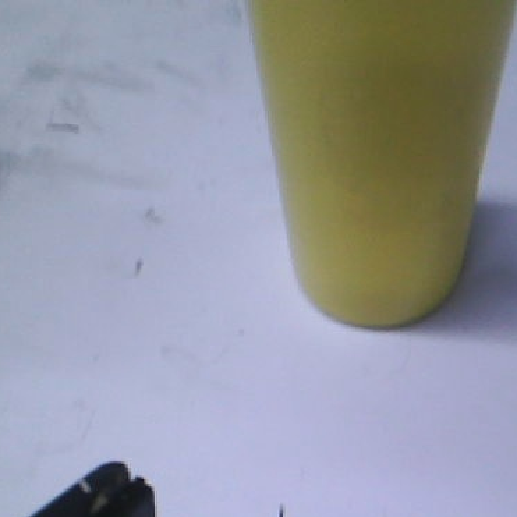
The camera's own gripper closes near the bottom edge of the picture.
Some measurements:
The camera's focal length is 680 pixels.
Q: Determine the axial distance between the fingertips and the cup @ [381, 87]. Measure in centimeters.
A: 5.6 centimeters.
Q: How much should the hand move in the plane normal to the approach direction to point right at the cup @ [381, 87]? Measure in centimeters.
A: Right by 0.1 centimeters, then up by 6.5 centimeters.
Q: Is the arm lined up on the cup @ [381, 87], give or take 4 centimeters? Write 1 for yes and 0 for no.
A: 0
